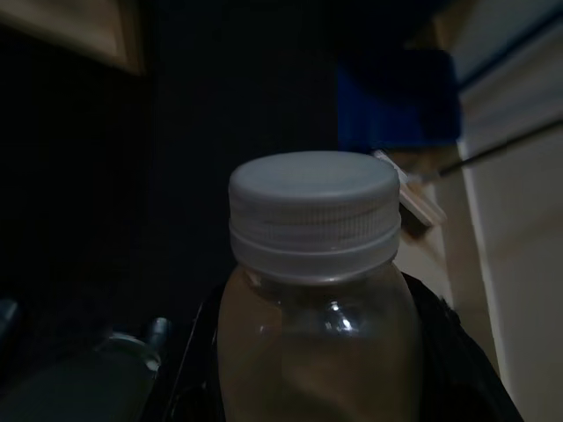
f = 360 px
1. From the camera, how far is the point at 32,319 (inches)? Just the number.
11
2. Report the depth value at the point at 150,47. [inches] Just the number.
15
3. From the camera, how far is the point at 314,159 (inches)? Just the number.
3
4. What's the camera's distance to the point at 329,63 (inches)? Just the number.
18
